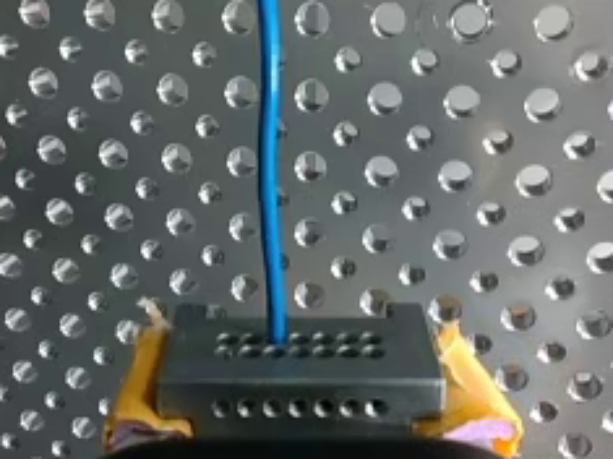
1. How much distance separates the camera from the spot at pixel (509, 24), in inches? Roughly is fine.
8 in
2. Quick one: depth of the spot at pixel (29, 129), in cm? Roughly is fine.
24 cm
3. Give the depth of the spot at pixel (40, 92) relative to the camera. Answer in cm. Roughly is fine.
23 cm
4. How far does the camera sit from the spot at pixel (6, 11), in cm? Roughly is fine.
22 cm
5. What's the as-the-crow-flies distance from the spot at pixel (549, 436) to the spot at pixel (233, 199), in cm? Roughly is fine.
12 cm
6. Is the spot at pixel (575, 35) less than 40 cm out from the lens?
yes
